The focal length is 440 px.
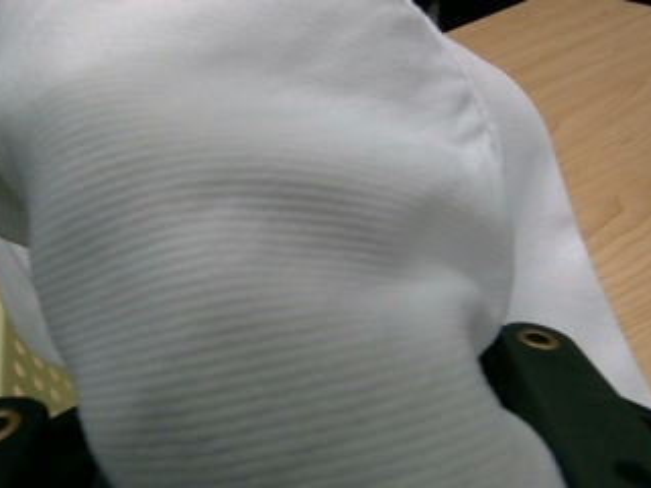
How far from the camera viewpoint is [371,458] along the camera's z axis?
5.0 cm

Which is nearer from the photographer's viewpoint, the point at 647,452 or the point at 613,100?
the point at 647,452

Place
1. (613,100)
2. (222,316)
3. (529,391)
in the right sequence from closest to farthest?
(222,316), (529,391), (613,100)

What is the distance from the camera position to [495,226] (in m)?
0.077

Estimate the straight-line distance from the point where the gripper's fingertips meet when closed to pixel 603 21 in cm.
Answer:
63.5

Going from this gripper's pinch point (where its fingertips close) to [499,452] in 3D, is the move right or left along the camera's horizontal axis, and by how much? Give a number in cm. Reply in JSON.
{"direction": "right", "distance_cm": 2.2}

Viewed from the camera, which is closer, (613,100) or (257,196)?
(257,196)

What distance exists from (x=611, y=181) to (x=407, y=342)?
38.3 centimetres

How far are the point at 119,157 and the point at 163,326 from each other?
0.82 inches

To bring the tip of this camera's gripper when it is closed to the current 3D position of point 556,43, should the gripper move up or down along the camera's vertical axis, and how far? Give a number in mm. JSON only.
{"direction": "up", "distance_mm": 245}

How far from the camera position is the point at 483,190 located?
76mm

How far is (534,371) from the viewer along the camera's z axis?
7.5cm

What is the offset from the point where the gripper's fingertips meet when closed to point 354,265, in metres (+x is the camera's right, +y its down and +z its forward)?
(0.004, -0.005, -0.056)

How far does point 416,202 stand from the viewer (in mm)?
64

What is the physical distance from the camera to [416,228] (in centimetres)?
6.4

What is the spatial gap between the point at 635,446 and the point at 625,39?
61.4cm

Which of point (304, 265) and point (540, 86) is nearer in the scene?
point (304, 265)

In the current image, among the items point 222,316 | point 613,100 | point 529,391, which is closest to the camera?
point 222,316

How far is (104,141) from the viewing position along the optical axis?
0.051 meters

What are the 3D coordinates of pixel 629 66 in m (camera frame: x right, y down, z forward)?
(0.317, -0.187, 0.490)

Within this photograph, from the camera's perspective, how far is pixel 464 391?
0.187ft

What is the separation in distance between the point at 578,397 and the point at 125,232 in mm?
69

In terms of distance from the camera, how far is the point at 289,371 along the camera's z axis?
0.050 m

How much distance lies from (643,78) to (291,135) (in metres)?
0.545

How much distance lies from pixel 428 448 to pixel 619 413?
3.4cm

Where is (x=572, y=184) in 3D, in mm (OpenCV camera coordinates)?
(197, -48, 371)

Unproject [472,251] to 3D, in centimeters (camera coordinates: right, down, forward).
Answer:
(2.3, 0.1, 7.3)
